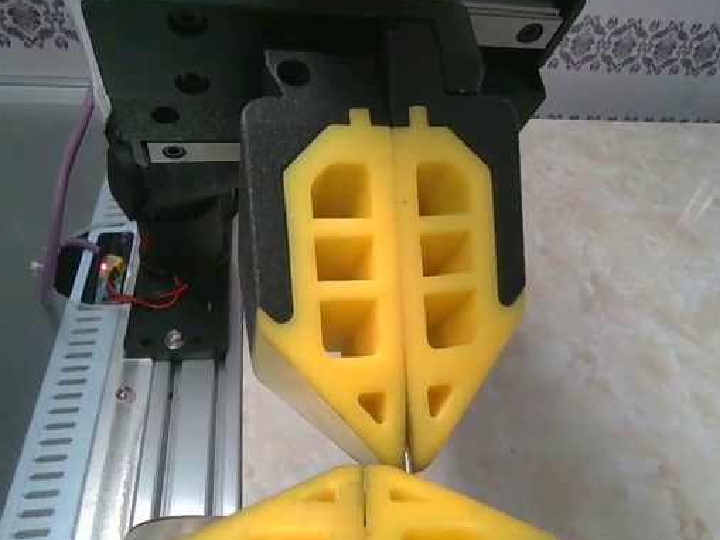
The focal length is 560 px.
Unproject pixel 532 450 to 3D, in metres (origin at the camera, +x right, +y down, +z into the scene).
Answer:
(0.115, 0.120, 0.365)

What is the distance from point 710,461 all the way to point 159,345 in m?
0.388

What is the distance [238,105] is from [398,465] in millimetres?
80

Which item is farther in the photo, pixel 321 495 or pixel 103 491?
pixel 103 491

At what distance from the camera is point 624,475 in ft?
1.171

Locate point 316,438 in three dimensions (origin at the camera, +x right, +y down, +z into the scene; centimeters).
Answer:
(-2.8, 10.9, 35.5)

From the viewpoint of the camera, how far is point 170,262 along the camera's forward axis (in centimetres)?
41.5

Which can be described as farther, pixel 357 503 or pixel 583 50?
pixel 583 50

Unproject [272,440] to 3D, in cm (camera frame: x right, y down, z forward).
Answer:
(-5.6, 10.9, 35.2)

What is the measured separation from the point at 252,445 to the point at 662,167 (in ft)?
1.854

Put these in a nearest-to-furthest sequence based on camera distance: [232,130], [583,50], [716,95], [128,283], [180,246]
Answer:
[232,130] → [180,246] → [128,283] → [583,50] → [716,95]

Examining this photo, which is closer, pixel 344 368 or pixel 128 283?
pixel 344 368

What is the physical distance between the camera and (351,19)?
103 millimetres

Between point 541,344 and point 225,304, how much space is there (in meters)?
0.245

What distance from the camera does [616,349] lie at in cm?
43.5

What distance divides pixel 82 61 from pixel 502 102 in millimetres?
664

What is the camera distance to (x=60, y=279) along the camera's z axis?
435mm

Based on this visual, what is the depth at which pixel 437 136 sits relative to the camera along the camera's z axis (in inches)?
4.00

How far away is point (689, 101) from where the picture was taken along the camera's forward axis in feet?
2.605

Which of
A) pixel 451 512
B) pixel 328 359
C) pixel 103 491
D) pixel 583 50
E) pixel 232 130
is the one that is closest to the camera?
pixel 451 512

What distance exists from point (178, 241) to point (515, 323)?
0.336m

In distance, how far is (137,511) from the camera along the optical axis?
313 millimetres

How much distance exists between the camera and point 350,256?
0.101 meters
